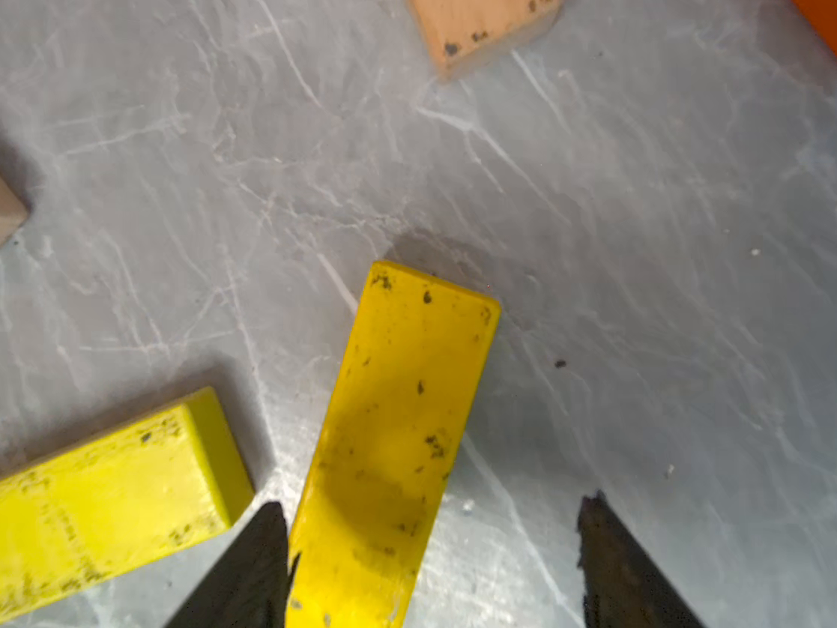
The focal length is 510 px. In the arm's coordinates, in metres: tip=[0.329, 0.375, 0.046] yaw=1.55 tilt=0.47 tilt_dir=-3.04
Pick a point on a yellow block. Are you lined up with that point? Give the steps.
Yellow block: pixel (393, 465)
Spot straight below the gripper: (443, 494)
Offset right in the image ≈ -0.010 m
Offset up in the image ≈ 0.006 m
Image right, in the arm's axes = (cos(yaw), sin(yaw)) = (cos(1.55), sin(1.55)) = (0.021, 1.000)
Image up, in the arm's axes = (-sin(yaw), cos(yaw)) = (-1.000, 0.021)
Move = offset right × image right + offset up × image up = -0.010 × (0.021, 1.000) + 0.006 × (-1.000, 0.021) = (-0.006, -0.010) m
Goal = tip + move = (0.329, 0.375) + (-0.006, -0.010) = (0.323, 0.365) m
Length of the move = √((-0.006)² + (-0.010)²) = 0.012 m
Lined up (within 0.02 m)? 0.012 < 0.02, so yes
